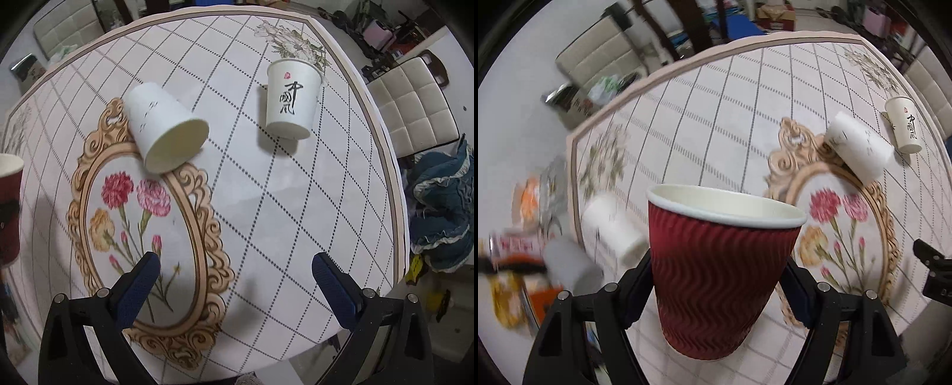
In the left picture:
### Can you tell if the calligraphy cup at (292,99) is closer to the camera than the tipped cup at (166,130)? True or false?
false

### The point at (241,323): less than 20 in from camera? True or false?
true

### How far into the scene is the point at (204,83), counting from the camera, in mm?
Looks like 205 mm.

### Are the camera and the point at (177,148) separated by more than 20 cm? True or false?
false

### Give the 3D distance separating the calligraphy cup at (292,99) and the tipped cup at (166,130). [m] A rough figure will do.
Just about 0.13 m.

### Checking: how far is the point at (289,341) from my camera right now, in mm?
Roughly 203 mm from the viewpoint.

